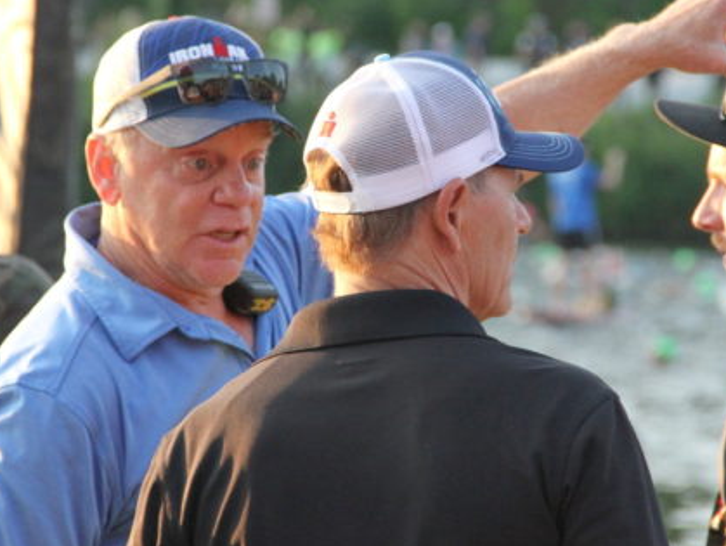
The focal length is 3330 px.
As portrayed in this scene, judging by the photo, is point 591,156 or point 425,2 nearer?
point 591,156

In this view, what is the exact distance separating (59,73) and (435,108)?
4.53 metres

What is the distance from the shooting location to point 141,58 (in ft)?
18.9

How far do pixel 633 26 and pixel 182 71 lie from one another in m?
1.49

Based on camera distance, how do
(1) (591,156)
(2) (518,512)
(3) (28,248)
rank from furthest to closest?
1. (1) (591,156)
2. (3) (28,248)
3. (2) (518,512)

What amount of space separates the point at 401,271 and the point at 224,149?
4.93 feet

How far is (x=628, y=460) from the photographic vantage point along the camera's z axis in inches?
162

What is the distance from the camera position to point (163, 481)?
14.8 ft

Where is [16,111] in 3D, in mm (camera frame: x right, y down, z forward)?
(-928, -431, 8908)

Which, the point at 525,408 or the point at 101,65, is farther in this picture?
the point at 101,65

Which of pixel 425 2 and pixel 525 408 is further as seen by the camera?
pixel 425 2

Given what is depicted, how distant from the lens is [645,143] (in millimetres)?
54053

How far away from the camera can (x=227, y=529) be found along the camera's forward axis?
4.36 meters

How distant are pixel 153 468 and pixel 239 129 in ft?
4.70

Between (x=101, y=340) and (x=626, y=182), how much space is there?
160ft

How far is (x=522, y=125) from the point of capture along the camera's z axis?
6.81m

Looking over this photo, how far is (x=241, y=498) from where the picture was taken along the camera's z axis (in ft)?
14.2

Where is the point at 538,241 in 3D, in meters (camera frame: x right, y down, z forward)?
(2.80, -0.50, 53.25)

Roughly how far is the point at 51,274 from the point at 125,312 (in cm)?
378

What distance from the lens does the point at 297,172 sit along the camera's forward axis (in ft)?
172

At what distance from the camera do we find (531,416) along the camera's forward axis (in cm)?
413

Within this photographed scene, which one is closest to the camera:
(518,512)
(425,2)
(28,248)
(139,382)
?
(518,512)

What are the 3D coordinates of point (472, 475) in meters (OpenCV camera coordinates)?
(0.14, 0.25, 4.14)
